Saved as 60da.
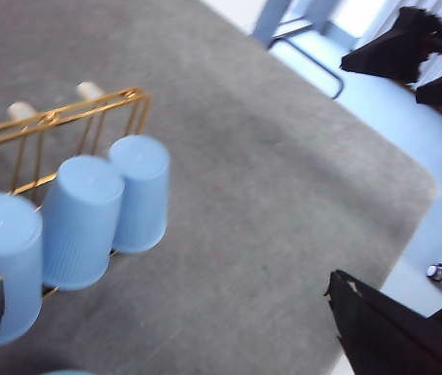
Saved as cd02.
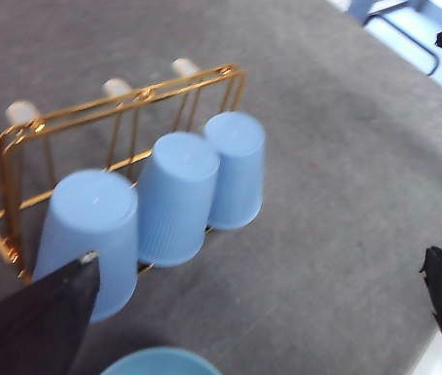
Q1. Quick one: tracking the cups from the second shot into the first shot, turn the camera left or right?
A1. left

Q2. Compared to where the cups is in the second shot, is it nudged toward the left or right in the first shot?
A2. left

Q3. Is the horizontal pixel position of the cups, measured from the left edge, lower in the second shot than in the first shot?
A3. no

